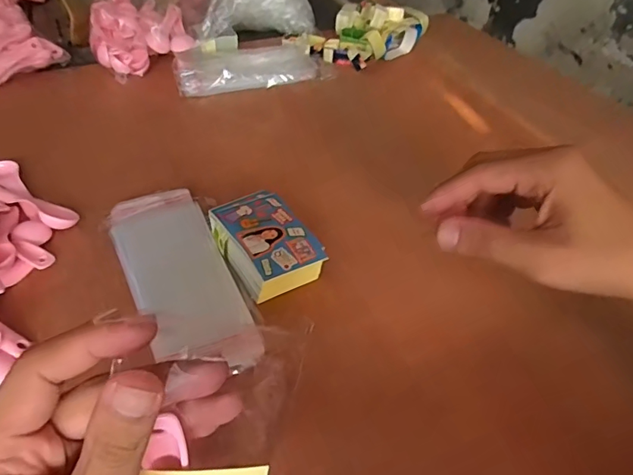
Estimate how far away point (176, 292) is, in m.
0.413
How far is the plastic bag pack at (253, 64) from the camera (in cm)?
73.0
